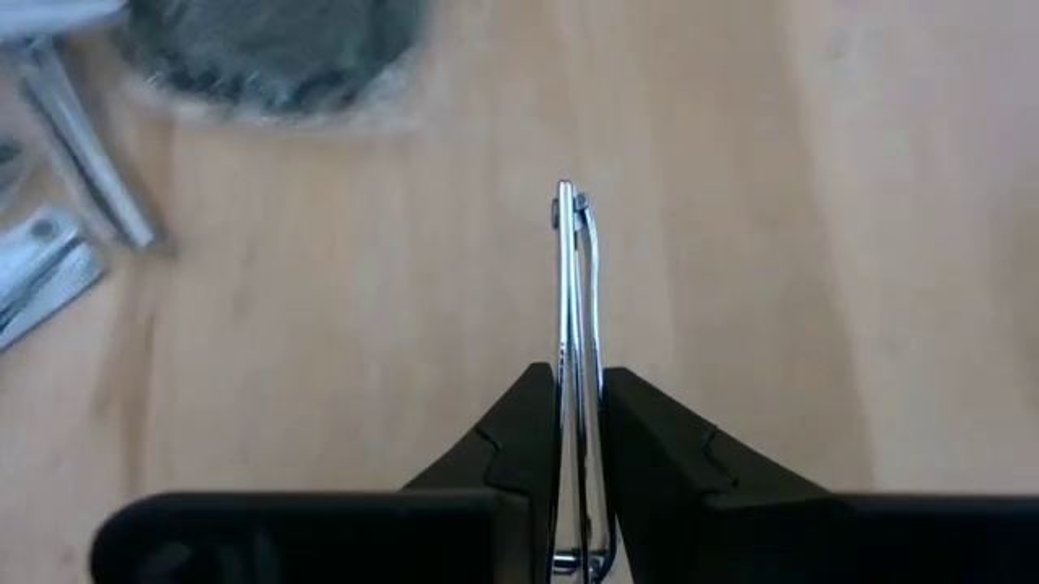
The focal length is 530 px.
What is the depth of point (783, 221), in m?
0.148
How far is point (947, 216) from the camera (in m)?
0.149
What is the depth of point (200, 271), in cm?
14.0
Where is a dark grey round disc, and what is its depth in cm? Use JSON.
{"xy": [283, 57], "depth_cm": 15.1}
